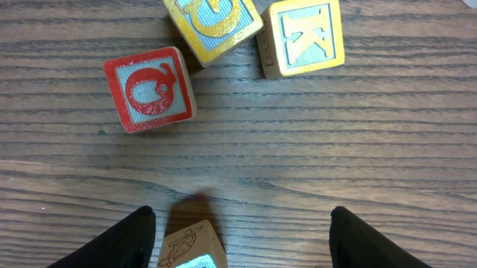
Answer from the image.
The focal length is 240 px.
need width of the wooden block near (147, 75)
Probably around 1.2 inches.
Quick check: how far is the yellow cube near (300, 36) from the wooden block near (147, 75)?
About 2.5 inches, straight-line.
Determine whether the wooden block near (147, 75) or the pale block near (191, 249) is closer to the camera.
That's the wooden block.
